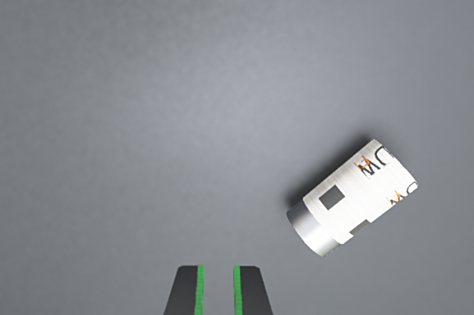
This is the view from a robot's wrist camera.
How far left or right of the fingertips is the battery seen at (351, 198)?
right by 6.6 centimeters

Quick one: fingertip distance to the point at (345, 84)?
13.6 centimeters

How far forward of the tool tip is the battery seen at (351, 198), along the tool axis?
8.4 centimeters

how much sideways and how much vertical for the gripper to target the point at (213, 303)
left by 0.4 centimeters, then down by 11.8 centimeters

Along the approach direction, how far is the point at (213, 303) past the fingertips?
10.8 centimeters

